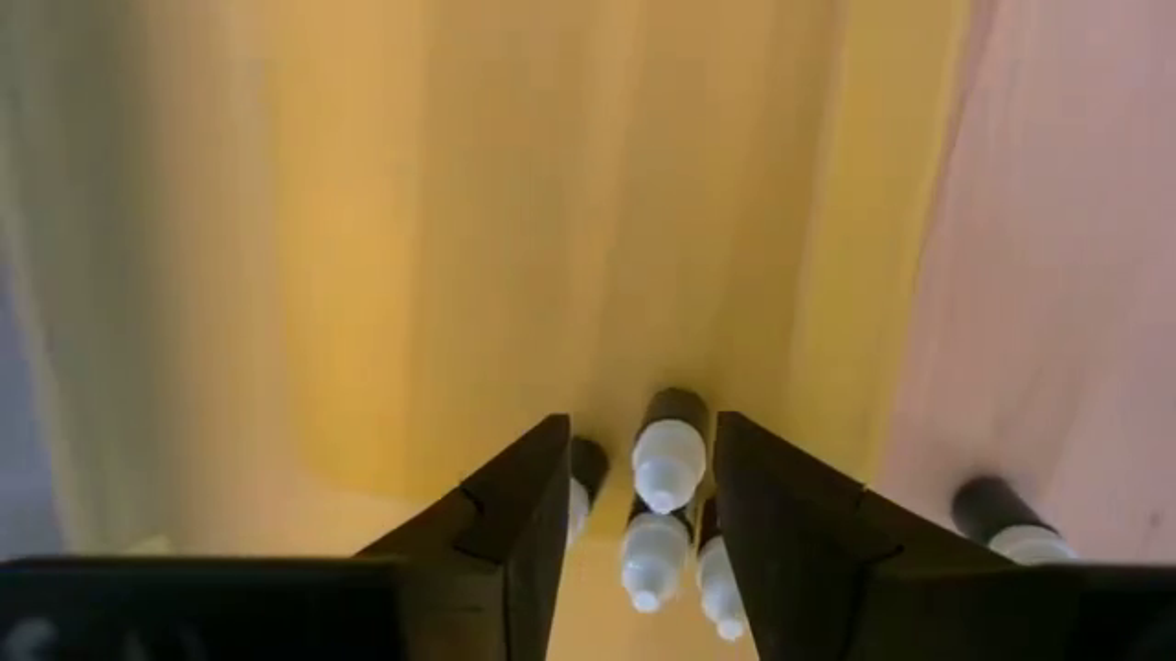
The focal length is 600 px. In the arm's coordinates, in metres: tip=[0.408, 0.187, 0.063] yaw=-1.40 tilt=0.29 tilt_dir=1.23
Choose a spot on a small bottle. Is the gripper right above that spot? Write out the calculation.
Small bottle: pixel (671, 441)
Spot straight below the gripper: (688, 356)
Gap right in the image ≈ 0.000 m
Gap up in the image ≈ -0.012 m
Image right, in the arm's axes = (cos(yaw), sin(yaw)) = (cos(-1.40), sin(-1.40)) = (0.170, -0.985)
Image up, in the arm's axes = (-sin(yaw), cos(yaw)) = (0.985, 0.170)
Move = gap right · image right + gap up · image up = 0.000 · (0.170, -0.985) + (-0.012) · (0.985, 0.170) = (-0.012, -0.002) m
Target = tip + move = (0.408, 0.187) + (-0.012, -0.002) = (0.396, 0.185) m
Length of the move = √((-0.012)² + (-0.002)²) = 0.012 m
Lined up (within 0.02 m)? 0.012 < 0.02, so yes
